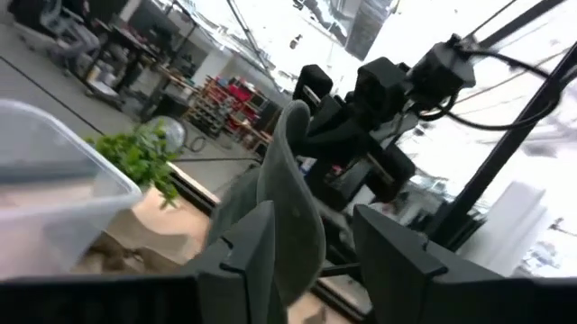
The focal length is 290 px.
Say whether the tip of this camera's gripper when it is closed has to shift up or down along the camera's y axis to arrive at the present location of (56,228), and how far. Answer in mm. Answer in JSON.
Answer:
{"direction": "down", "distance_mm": 41}

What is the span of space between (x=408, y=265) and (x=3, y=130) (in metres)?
0.45

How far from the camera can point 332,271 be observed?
2.450 feet

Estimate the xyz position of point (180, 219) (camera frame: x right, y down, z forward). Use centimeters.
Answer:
(-23.8, 12.0, 62.9)

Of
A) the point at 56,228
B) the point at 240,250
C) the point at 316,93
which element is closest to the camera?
the point at 240,250

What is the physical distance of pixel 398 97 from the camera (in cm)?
30.9

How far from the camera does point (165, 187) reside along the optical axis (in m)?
0.55

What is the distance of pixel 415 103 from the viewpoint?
0.32 m

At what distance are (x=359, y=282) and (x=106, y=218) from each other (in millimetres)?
802

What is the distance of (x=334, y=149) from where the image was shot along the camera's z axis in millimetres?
314

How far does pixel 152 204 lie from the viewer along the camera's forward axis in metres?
0.61

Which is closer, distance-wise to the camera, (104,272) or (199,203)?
(104,272)

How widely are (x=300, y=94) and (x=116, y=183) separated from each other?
0.835 ft

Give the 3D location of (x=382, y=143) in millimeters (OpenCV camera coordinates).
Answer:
(102, -22, 322)

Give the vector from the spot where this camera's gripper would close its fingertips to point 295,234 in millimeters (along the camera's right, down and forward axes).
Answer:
(-8, 18, 42)

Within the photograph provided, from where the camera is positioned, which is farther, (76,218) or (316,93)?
(316,93)

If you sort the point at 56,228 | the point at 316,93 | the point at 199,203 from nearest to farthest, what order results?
the point at 56,228
the point at 316,93
the point at 199,203

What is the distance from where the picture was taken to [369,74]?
0.31m

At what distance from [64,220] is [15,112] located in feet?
0.56

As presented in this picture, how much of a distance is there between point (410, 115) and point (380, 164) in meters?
0.06

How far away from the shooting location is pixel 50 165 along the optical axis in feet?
1.16

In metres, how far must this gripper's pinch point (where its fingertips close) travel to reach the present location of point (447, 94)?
0.27

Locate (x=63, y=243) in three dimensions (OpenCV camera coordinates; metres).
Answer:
(-0.235, 0.083, 0.299)

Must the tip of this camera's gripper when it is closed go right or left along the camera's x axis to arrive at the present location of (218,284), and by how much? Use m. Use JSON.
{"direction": "left", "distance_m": 0.021}

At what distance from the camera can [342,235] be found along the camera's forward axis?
1.06 m

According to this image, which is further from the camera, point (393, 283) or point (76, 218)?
point (76, 218)

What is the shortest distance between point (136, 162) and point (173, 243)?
0.523 ft
